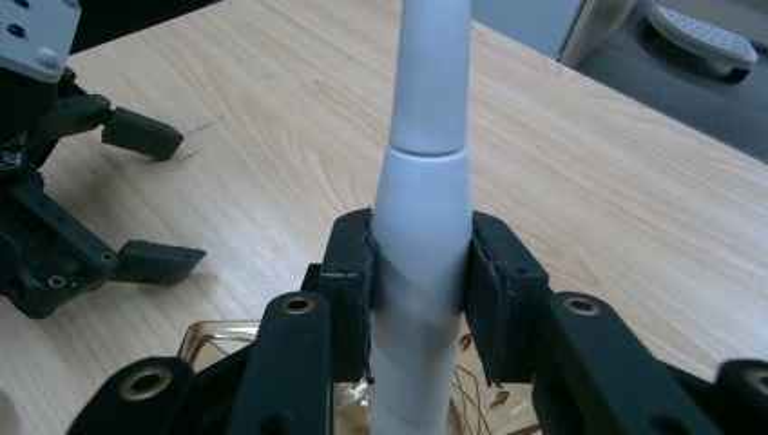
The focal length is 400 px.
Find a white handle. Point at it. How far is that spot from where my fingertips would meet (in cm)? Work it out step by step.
Where the fingertips would meet: pixel (414, 240), depth ~ 11.2 cm
White handle: pixel (421, 225), depth ~ 8.4 cm
Ahead = object depth - fingertip depth = 8.4 - 11.2 = -2.8 cm
Right of the fingertips ~ -0.1 cm
Down from the fingertips ~ -0.5 cm
Distance = sqrt(ahead**2 + right**2 + down**2) = sqrt((-2.8)**2 + (-0.1)**2 + (-0.5)**2) = 2.8 cm
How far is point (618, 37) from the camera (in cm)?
150.8
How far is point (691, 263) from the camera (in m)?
0.239
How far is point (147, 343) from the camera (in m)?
0.193
